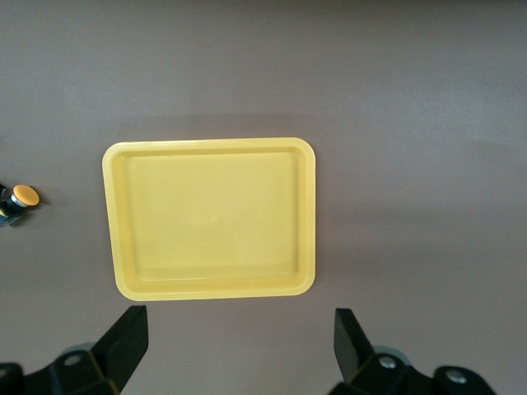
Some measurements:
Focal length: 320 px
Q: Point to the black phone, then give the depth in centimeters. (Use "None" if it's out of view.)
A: None
Q: Where in the image do you see a yellow tray, and how far from the camera (in centimeters)? (Use "None" if it's out of view.)
A: (214, 218), 54.2 centimeters
